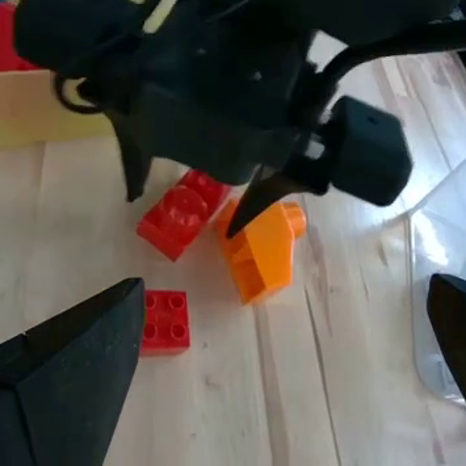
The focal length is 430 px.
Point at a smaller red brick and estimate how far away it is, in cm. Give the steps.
Position in the image: (164, 319)
Edge pixels: (166, 290), (166, 353)
Apparent size = 353 − 290 = 63 px
Actual size ≈ 3.3 cm
Distance from the camera = focal length × actual size ÷ apparent size = 430 × 3.3 ÷ 63 = 22.5 cm
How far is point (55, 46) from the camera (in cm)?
17.7
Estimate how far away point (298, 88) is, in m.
0.148
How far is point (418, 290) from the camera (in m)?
0.352
